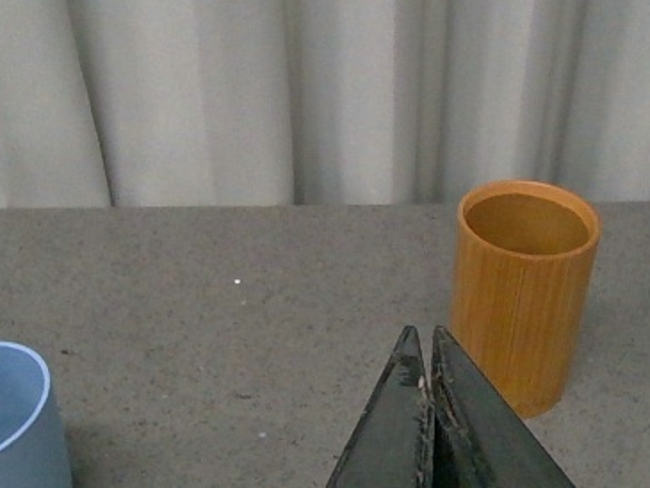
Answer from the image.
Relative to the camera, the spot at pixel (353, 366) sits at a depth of 490 mm.
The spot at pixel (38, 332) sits 527 mm from the camera.
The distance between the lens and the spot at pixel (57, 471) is 364 mm.
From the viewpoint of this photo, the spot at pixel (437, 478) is 79 mm away.
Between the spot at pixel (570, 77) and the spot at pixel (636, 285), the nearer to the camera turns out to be the spot at pixel (636, 285).
